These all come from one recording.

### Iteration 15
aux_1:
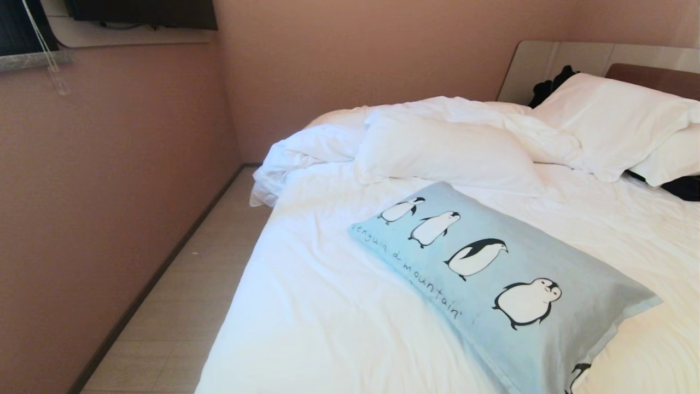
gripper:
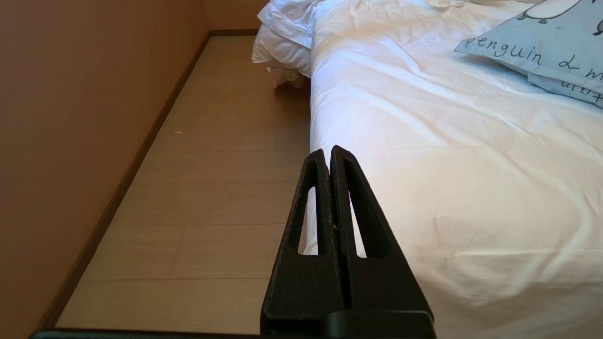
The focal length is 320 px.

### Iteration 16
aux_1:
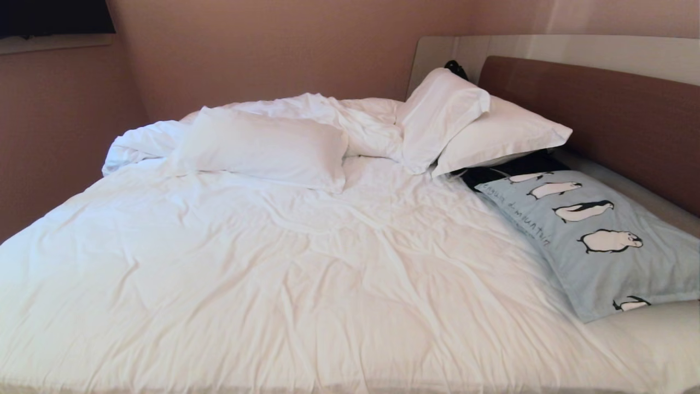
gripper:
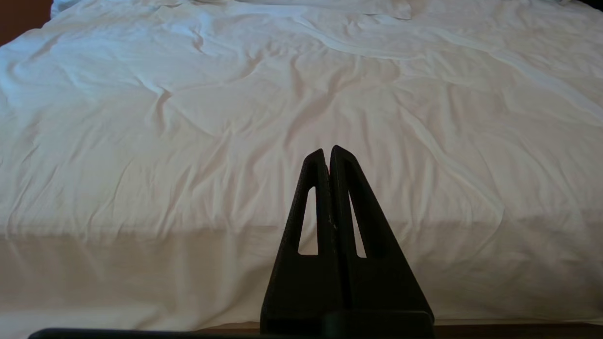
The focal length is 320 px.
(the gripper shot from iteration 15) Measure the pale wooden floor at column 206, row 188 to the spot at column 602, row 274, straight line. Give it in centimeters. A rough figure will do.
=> 110
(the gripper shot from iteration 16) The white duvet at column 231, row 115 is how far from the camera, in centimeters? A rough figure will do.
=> 51
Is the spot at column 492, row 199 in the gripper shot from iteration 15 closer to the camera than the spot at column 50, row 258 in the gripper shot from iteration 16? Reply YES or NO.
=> YES.
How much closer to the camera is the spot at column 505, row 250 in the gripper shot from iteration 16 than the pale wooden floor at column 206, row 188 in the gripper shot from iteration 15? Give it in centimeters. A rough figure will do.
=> 80
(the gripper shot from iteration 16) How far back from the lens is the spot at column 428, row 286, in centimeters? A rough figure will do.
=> 44
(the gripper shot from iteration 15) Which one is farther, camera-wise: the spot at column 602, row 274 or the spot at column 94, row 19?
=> spot at column 94, row 19
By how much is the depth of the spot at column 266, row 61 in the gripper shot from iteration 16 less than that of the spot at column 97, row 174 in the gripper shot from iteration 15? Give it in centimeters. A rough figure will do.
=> 37
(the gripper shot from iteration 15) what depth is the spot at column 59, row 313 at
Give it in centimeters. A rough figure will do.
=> 85
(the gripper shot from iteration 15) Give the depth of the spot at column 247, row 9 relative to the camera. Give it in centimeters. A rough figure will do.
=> 233
